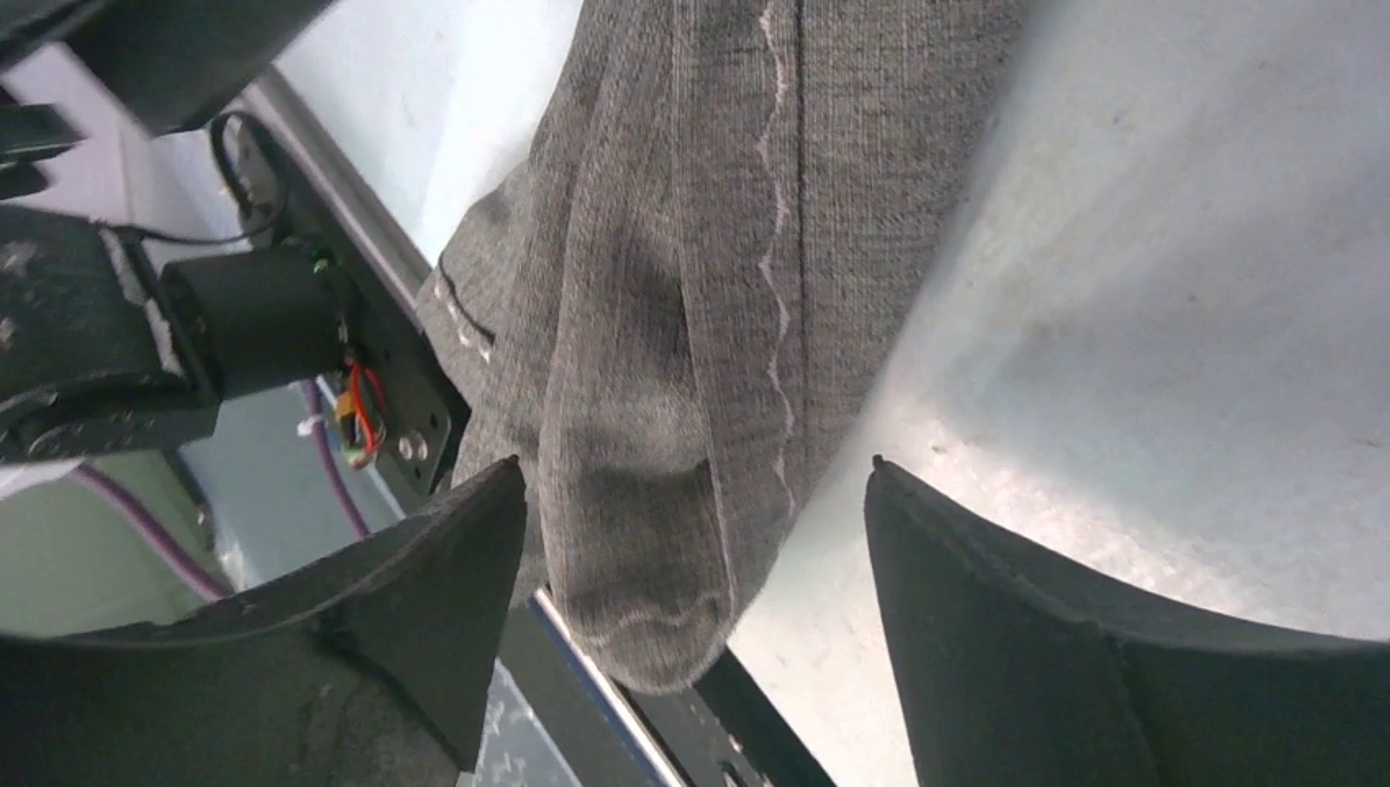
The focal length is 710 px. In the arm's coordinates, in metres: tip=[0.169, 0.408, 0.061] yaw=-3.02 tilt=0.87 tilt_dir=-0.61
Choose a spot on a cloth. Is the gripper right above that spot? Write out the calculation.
Cloth: at (667, 294)
Where the gripper would land: (724, 458)
Error right in the image ~ -0.021 m
Error up in the image ~ 0.033 m
Image right, in the arm's axes = (cos(yaw), sin(yaw)) = (cos(-3.02), sin(-3.02)) = (-0.993, -0.121)
Image up, in the arm's axes = (-sin(yaw), cos(yaw)) = (0.121, -0.993)
Move = error right * image right + error up * image up = -0.021 * (-0.993, -0.121) + 0.033 * (0.121, -0.993) = (0.025, -0.030) m
Goal = tip + move = (0.169, 0.408) + (0.025, -0.030) = (0.194, 0.378) m
Length of the move = sqrt(0.025**2 + (-0.030)**2) = 0.039 m
Lined up (within 0.02 m)? 0.039 >= 0.02, so no
